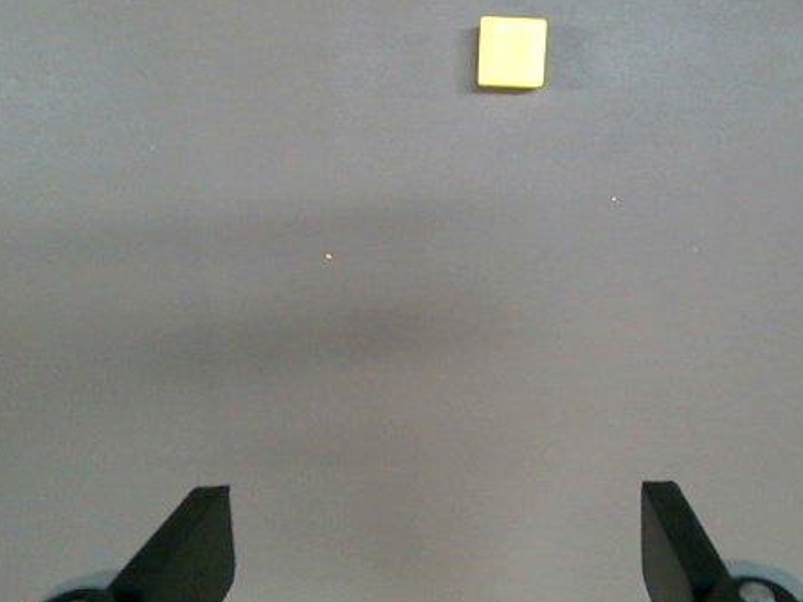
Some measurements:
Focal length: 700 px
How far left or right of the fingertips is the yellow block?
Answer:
right: 3.6 centimeters
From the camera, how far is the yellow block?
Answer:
52.0 centimeters
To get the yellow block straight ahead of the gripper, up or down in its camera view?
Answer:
up
